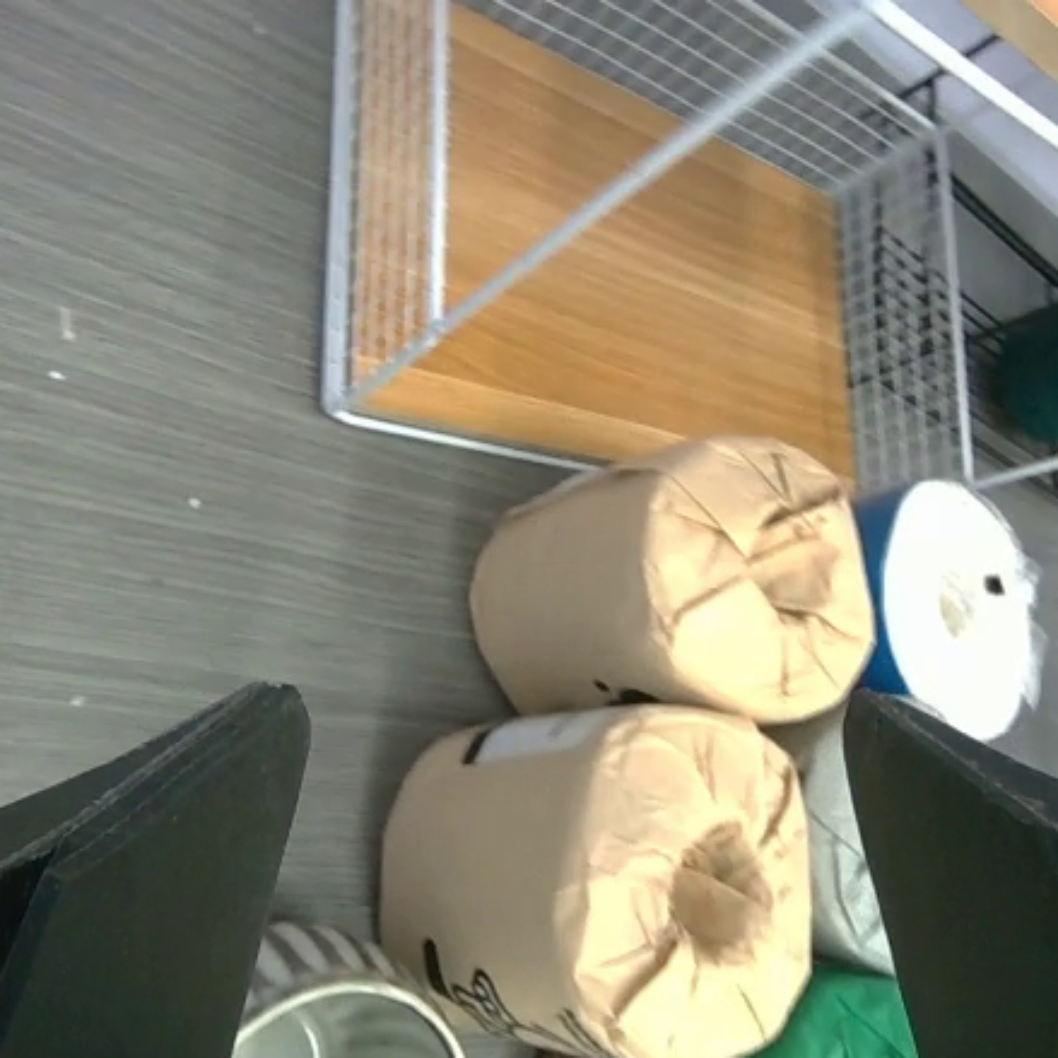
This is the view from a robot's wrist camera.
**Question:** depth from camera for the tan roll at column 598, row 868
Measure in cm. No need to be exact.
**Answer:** 25 cm.

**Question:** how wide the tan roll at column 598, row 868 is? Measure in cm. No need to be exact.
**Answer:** 9 cm.

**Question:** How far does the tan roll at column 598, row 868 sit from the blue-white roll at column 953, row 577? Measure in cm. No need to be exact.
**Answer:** 22 cm.

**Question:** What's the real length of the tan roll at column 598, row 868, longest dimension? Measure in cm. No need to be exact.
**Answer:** 14 cm.

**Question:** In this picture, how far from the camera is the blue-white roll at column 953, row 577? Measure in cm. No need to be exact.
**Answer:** 39 cm.

